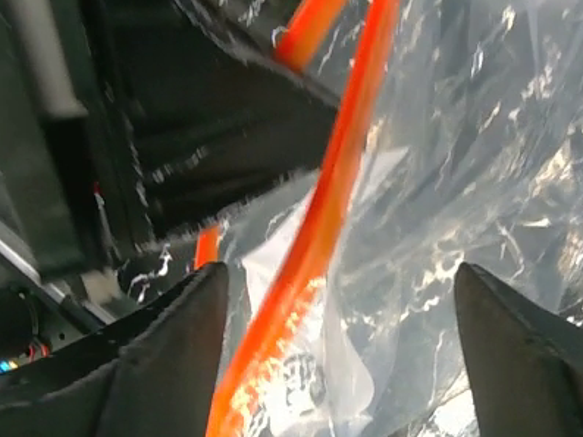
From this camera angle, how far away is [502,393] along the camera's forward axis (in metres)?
0.106

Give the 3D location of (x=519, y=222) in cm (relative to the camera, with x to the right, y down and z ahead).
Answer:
(15.0, 0.3, 36.6)

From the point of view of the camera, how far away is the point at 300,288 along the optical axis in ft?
0.594

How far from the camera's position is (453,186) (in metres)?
0.382

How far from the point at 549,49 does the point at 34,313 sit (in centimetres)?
46.5

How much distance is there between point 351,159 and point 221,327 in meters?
0.064

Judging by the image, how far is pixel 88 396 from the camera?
2.94 inches

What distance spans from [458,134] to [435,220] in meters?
0.061

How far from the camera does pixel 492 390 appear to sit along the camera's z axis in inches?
4.48

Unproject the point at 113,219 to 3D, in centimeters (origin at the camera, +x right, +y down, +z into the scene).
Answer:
(-4.2, 0.0, 14.3)

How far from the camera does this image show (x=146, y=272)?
0.489 meters

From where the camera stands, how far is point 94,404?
3.01 inches

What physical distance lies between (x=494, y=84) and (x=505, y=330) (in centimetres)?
30.1

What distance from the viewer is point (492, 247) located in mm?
374

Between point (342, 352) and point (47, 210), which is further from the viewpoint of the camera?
point (342, 352)

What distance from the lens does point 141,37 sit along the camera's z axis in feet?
0.418

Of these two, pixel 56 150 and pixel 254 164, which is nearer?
pixel 56 150

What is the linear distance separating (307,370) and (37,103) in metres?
0.351

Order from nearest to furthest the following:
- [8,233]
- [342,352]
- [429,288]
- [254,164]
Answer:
1. [254,164]
2. [429,288]
3. [342,352]
4. [8,233]

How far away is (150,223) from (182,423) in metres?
0.055

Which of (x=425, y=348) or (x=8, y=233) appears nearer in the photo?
(x=425, y=348)

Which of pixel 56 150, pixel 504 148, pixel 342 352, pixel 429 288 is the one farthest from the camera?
pixel 342 352

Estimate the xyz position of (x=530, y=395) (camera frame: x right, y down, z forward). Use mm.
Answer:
(39, 29, 90)
